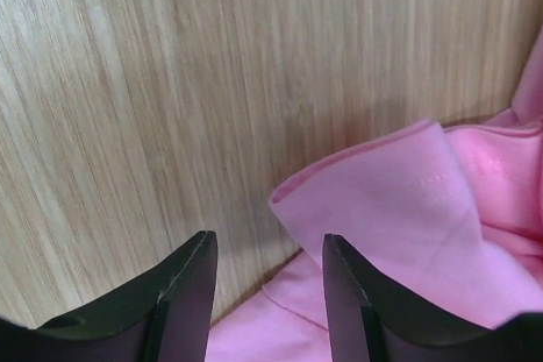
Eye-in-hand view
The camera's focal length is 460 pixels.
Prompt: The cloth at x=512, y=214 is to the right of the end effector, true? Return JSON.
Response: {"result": true}

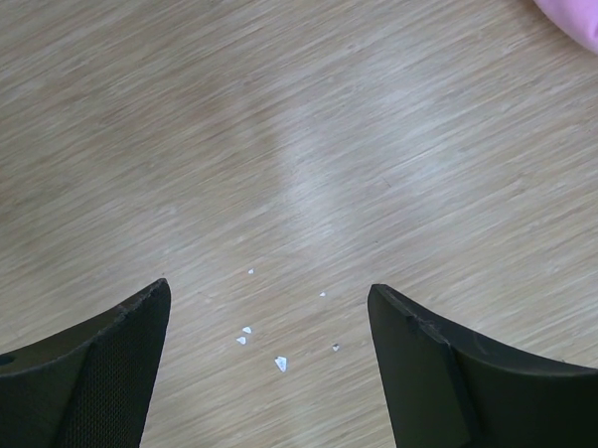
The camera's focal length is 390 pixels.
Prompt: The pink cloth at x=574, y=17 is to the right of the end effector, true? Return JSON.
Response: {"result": true}

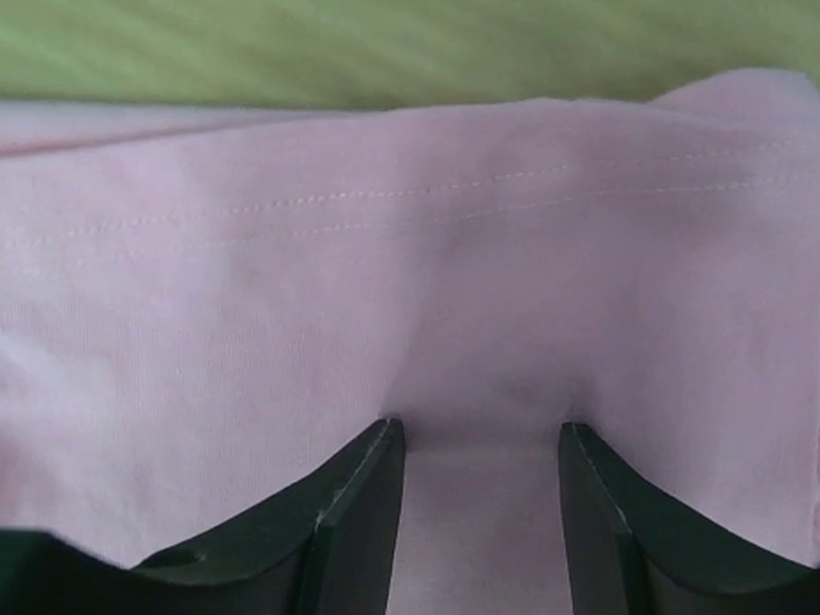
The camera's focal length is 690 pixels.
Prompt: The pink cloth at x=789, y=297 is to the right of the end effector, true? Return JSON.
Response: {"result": true}

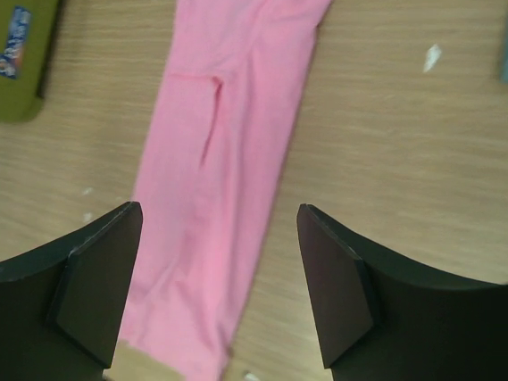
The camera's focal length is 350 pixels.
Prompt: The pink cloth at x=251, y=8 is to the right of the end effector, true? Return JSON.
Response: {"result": true}

